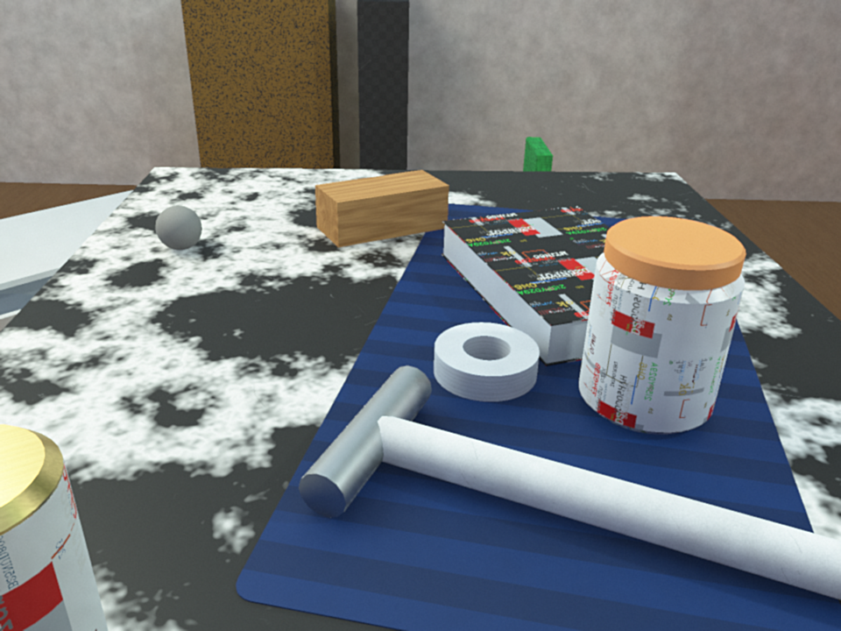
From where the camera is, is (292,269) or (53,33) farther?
(53,33)

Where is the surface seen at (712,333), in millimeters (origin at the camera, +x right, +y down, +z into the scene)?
(160, 10, 407)

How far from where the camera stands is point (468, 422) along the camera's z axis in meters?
0.448

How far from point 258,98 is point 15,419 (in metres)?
2.345

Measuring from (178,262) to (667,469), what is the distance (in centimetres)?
43.9

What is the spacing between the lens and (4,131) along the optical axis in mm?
3077

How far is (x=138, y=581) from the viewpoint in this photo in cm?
33.8

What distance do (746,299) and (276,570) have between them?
444 millimetres

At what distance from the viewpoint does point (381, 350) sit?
1.709ft

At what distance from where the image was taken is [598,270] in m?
0.429

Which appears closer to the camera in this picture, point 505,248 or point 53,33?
point 505,248

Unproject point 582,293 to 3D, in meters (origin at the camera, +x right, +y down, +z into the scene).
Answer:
(0.116, -0.016, 0.534)

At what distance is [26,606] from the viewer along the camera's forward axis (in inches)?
7.87

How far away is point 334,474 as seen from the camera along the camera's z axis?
366mm

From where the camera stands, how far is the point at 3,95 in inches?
118.41

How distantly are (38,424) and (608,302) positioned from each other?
0.340 meters

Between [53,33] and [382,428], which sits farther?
[53,33]
